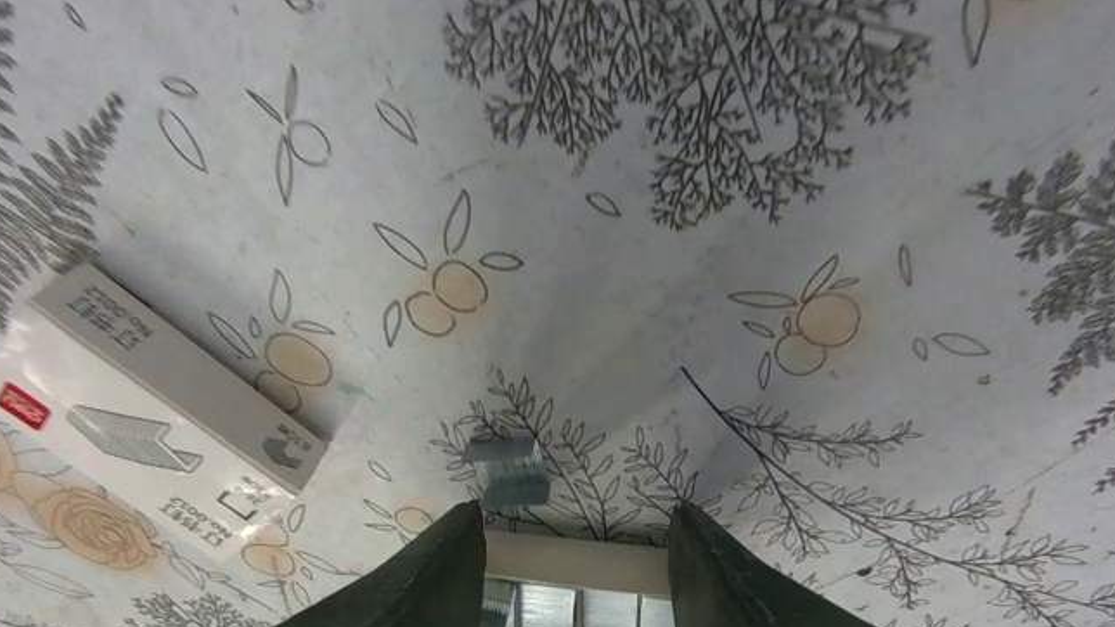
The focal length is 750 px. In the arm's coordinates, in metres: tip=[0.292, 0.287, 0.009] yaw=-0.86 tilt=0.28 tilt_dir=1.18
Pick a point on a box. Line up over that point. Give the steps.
Box: at (99, 380)
Spot straight below the gripper: (577, 500)
Offset right in the picture ≈ -0.080 m
Offset up in the picture ≈ 0.034 m
Picture right, in the arm's axes = (cos(yaw), sin(yaw)) = (cos(-0.86), sin(-0.86)) = (0.652, -0.758)
Picture up, in the arm's axes = (-sin(yaw), cos(yaw)) = (0.758, 0.652)
Move = offset right · picture right + offset up · picture up = -0.080 · (0.652, -0.758) + 0.034 · (0.758, 0.652) = (-0.026, 0.083) m
Target = tip + move = (0.292, 0.287) + (-0.026, 0.083) = (0.266, 0.370) m
Length of the move = √((-0.026)² + 0.083²) = 0.087 m
Lined up to begin with (within 0.02 m)? 0.087 ≥ 0.02, so no
